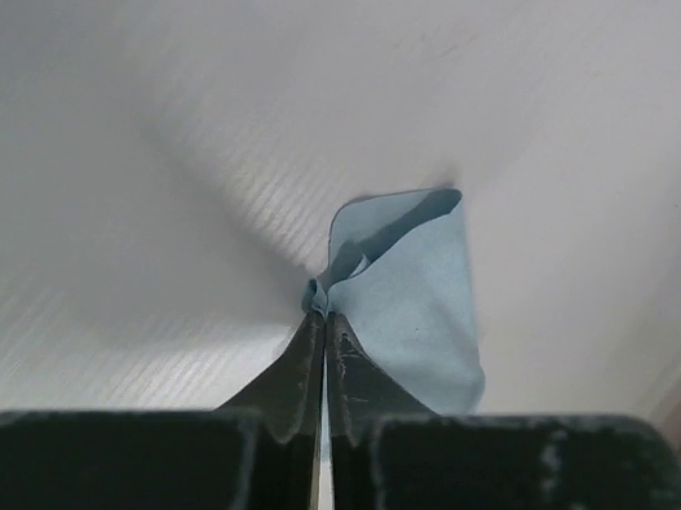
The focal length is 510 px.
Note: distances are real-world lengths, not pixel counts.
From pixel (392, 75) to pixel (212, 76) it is 4.8 centimeters.
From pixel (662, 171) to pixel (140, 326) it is 19.7 centimeters.
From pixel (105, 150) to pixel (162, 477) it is 10.0 centimeters.
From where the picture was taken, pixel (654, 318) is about 23.2 centimeters away.
